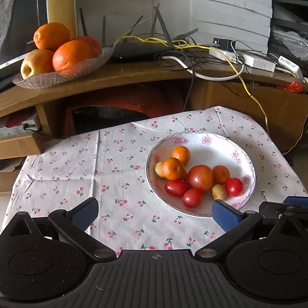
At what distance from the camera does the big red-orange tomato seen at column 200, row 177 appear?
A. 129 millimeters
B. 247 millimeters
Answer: B
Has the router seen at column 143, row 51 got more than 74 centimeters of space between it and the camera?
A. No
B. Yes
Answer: A
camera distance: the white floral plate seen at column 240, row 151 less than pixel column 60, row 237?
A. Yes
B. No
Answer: B
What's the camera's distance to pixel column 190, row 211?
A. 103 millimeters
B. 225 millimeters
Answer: B
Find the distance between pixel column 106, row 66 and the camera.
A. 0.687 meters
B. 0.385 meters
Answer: B
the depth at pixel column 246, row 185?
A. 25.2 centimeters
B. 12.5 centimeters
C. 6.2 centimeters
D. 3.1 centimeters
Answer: A
